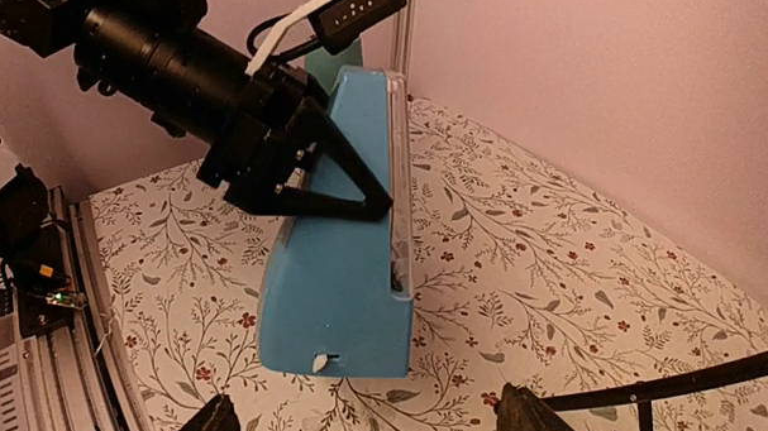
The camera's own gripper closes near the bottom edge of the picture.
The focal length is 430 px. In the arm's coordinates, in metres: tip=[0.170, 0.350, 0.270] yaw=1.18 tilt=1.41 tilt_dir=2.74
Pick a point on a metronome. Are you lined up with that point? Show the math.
Metronome: at (339, 298)
Spot straight below the gripper: below the image
Offset right in the image: about -0.014 m
Offset up in the image: about 0.135 m
Image right, in the arm's axes = (cos(yaw), sin(yaw)) = (cos(1.18), sin(1.18)) = (0.381, 0.925)
Image up, in the arm's axes = (-sin(yaw), cos(yaw)) = (-0.925, 0.381)
Move = offset right * image right + offset up * image up = -0.014 * (0.381, 0.925) + 0.135 * (-0.925, 0.381) = (-0.130, 0.038) m
Goal = tip + move = (0.170, 0.350) + (-0.130, 0.038) = (0.040, 0.388) m
Length of the move = sqrt((-0.130)^2 + 0.038^2) = 0.135 m
Lined up (within 0.02 m)? 0.135 >= 0.02, so no
